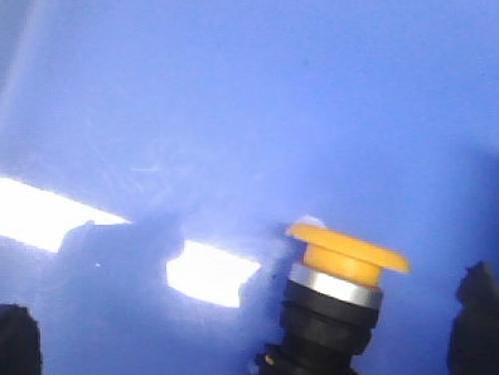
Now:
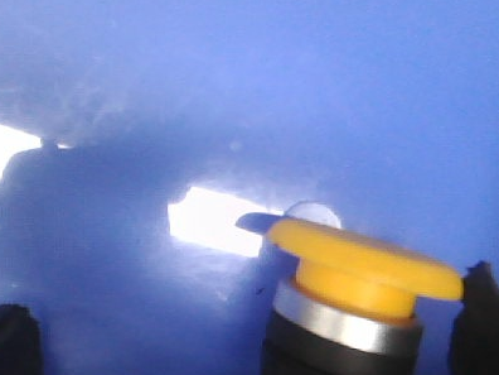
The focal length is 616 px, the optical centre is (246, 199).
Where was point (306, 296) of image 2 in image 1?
[312, 268]
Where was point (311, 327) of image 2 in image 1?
[314, 287]
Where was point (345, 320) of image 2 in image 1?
[335, 282]
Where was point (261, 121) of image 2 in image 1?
[285, 160]
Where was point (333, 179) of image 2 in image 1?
[332, 201]
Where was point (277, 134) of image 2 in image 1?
[296, 169]
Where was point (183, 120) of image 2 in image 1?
[234, 157]
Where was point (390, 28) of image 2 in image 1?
[373, 103]
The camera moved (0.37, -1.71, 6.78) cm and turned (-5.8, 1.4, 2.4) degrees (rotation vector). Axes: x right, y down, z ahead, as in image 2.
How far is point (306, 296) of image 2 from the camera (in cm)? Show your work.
Match in image 1: (312, 268)
Lens distortion: small
With the camera's turn undone = (312, 268) rotated by (5.8, -1.4, -2.4) degrees = (298, 203)
Disparity in y = 203 − 296 = -93 px
Pixels from centre = 203 − 199 = 4 px
Depth = (focal length × move down − pixels from centre × move ahead) / disparity = (616 × (-1.71) − 4 × 6.78) / (-93) = (-1053.36 − 27.12) / (-93) = -1080.48 / (-93) = 11.6 cm
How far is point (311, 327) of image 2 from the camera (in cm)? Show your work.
Match in image 1: (314, 287)
Lens distortion: small
With the camera's turn undone = (314, 287) rotated by (5.8, -1.4, -2.4) degrees = (301, 221)
Disparity in y = 221 − 327 = -106 px
Pixels from centre = 221 − 199 = 22 px
Depth = (focal length × move down − pixels from centre × move ahead) / disparity = (616 × (-1.71) − 22 × 6.78) / (-106) = (-1053.36 − 149.16) / (-106) = -1202.52 / (-106) = 11.3 cm
